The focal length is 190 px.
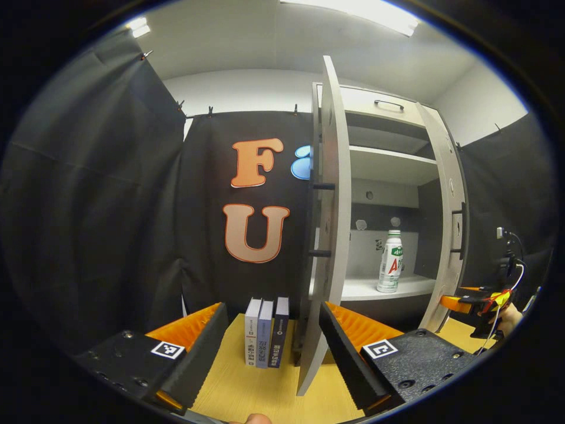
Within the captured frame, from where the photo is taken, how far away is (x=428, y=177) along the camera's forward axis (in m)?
0.57

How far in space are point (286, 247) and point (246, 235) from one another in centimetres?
20.0

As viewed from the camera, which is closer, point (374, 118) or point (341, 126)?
point (341, 126)

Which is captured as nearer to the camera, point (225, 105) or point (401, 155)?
point (401, 155)

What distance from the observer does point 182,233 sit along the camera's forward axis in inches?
32.02

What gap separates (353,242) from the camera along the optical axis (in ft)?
2.31

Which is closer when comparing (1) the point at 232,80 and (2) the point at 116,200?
(2) the point at 116,200

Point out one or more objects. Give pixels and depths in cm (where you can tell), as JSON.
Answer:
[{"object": "cabinet", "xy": [391, 168], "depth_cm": 57.5}, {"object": "bottle", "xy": [389, 261], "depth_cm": 43.9}, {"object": "wooden tabletop", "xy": [276, 394]}]

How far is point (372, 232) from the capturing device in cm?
70.4

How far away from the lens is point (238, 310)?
0.82 m

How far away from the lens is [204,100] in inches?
42.28

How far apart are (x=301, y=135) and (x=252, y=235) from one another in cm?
66.6

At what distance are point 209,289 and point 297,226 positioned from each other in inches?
22.47

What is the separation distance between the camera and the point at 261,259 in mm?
861

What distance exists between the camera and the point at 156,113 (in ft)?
2.02

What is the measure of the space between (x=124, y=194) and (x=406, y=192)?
1.15 metres

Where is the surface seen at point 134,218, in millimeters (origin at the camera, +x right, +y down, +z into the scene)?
(-558, 26, 551)

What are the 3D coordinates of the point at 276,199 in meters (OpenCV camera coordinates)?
(-0.029, -0.069, 0.900)
